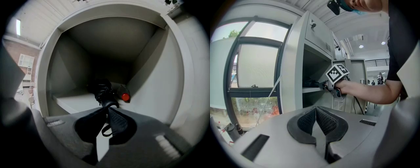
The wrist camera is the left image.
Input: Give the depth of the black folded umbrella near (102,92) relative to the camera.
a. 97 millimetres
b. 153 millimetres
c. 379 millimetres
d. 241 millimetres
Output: b
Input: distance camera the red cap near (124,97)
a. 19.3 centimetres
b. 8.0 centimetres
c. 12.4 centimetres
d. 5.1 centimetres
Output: a
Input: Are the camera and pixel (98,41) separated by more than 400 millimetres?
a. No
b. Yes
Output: a
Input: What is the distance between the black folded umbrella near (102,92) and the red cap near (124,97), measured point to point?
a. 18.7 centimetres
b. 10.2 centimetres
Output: b
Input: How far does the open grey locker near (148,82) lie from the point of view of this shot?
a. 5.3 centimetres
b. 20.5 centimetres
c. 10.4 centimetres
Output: c
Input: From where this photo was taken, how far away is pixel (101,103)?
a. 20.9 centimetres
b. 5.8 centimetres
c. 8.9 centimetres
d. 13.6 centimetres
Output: d
